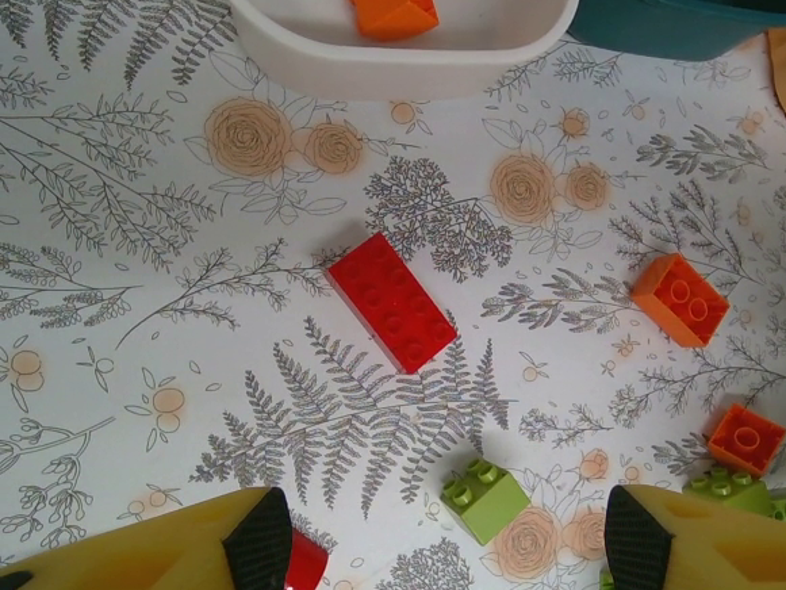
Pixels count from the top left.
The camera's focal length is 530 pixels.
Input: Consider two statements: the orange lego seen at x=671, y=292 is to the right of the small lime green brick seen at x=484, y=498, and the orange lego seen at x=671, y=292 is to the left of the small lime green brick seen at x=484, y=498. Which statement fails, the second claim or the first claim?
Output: The second claim
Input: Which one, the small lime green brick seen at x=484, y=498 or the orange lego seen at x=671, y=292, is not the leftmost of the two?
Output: The orange lego
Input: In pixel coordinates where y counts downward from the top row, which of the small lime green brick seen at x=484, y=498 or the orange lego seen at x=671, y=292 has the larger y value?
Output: The small lime green brick
